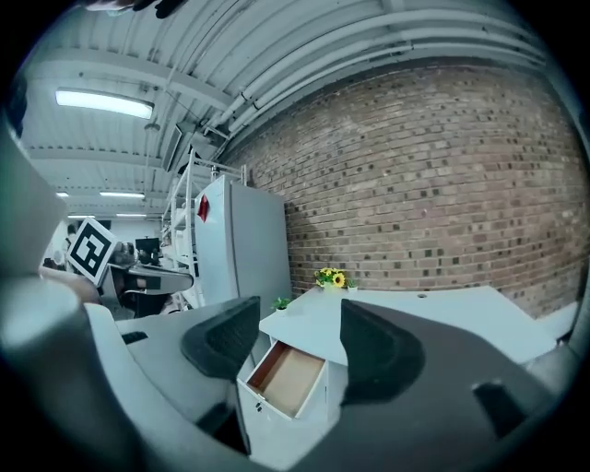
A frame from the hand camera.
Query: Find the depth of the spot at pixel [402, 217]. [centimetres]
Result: approx. 70.9 cm
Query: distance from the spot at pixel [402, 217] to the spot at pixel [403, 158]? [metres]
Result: approx. 0.374 m
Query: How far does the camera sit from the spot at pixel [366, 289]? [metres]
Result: approx. 0.838 m
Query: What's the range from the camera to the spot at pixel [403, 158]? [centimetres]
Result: approx. 67.5 cm
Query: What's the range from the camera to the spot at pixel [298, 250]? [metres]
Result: approx. 1.146 m
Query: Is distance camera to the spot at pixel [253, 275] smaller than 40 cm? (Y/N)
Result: N
